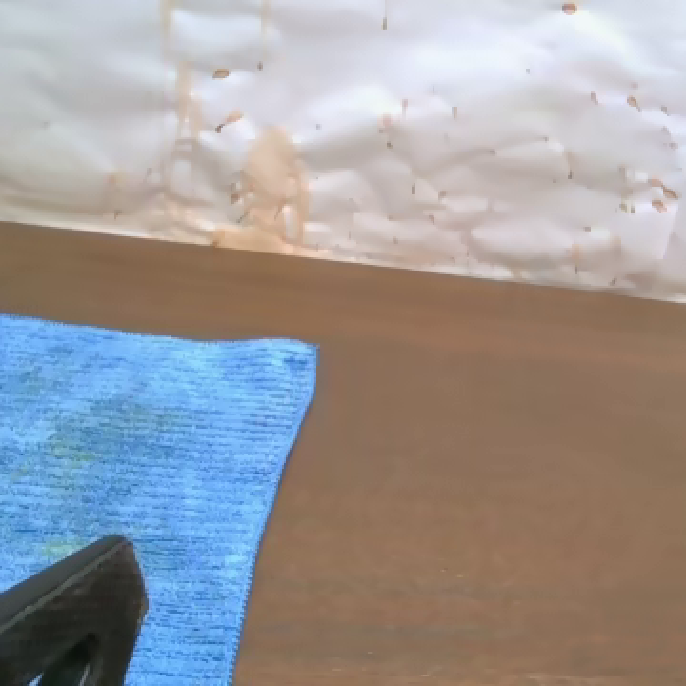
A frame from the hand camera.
Input: how far is the blue cloth near (33,435) off the gripper centerline, left or right? A rough figure will do. Use a full sentence.
Output: With respect to the gripper tips, the lateral displacement of the blue cloth near (33,435) is 230 mm to the left.
Input: How far must the jaws travel forward to reach the level of the blue cloth near (33,435)? A rough figure will do. Use a full sentence.
Output: The blue cloth near (33,435) lies ahead of the gripper tips, along the gripper axis, by 196 mm.
